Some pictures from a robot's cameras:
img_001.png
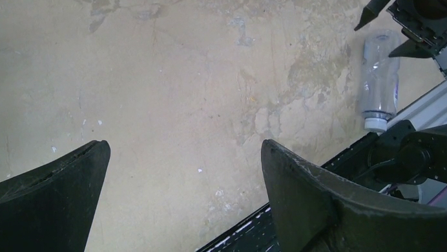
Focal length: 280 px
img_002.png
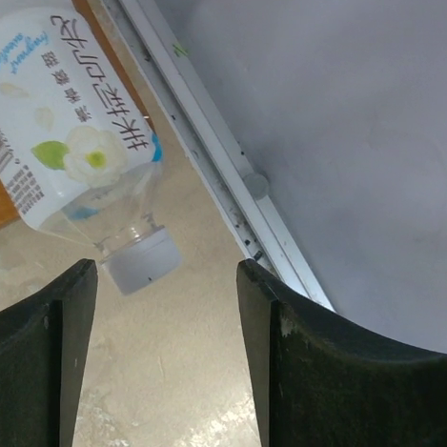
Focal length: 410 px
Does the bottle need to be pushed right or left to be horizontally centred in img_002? right
